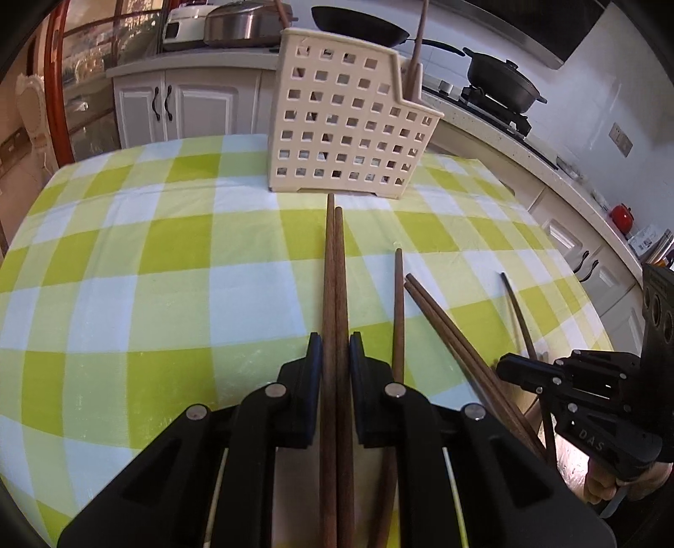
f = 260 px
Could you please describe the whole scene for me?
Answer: This is a kitchen with a table covered in a green, white and pale blue checked cloth, on which several brown chopsticks lie in front of a cream holed basket. Black gripper jaws reach in from the bottom, and another black gripper with a hand beside it is at the right. Behind the table are white cabinets and a counter with dark pans and a stove.
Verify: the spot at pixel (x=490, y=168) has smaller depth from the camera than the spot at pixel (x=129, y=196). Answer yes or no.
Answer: No.
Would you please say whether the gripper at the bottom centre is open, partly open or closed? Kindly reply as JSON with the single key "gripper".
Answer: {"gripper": "partly open"}
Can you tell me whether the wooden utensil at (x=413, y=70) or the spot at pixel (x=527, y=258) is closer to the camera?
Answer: The wooden utensil at (x=413, y=70).
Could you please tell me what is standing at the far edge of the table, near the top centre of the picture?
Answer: It is a cream plastic basket with rows of square holes.
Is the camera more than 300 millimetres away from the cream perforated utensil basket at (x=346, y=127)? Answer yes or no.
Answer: No.
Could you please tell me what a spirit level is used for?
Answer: A spirit level is used to check whether a surface is perfectly horizontal or vertical.
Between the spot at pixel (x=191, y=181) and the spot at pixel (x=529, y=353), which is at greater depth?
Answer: The spot at pixel (x=191, y=181).
